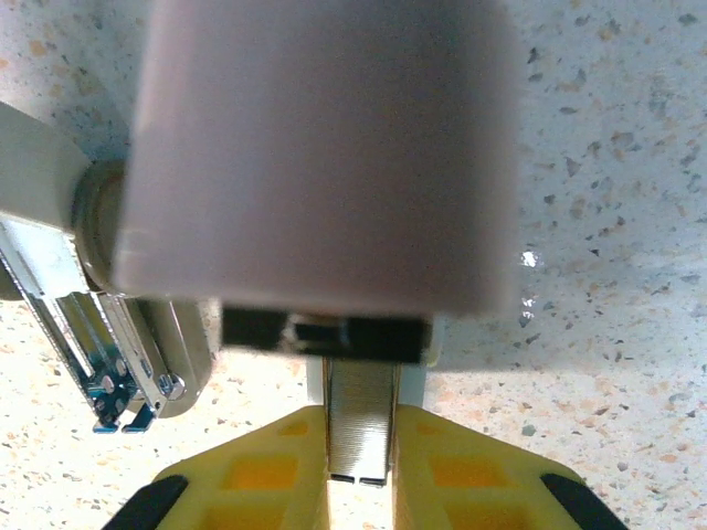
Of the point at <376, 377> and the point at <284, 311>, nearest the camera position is the point at <284, 311>.
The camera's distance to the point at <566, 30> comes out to 2.8 in.
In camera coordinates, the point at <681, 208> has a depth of 3.3 in.
